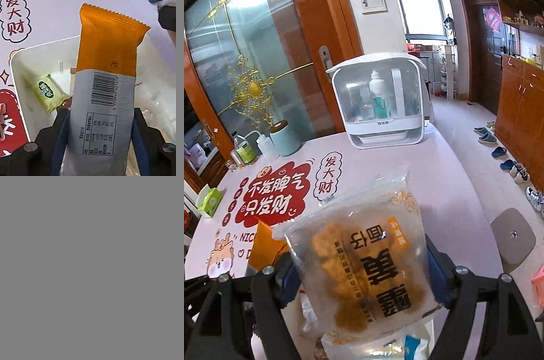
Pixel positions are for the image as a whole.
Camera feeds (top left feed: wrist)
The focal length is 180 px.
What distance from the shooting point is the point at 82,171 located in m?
0.10

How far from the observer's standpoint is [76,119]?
0.10 metres

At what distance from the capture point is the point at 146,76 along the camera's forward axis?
0.35m

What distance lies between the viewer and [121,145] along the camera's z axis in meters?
0.10

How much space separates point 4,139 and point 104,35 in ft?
0.87

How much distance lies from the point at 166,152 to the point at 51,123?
9.92 inches

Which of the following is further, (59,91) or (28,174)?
(59,91)

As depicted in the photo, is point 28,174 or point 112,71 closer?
point 28,174

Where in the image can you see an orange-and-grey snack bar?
(104, 104)

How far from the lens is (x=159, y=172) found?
70mm

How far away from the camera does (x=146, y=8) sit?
0.49 m

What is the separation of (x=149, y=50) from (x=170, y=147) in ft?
0.87

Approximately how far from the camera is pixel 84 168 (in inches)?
3.91

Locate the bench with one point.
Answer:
[59,10]

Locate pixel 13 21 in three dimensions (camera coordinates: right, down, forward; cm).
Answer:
(-19.2, -16.3, 41.1)

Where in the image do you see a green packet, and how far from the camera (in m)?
(48, 92), 0.315 m

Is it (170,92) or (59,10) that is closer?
(170,92)

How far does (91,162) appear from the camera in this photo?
100 millimetres

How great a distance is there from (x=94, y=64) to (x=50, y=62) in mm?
226

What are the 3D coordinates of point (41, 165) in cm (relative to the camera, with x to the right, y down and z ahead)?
(-2.1, 3.6, 7.6)

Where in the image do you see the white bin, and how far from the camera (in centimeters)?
[16,68], 27.1 centimeters
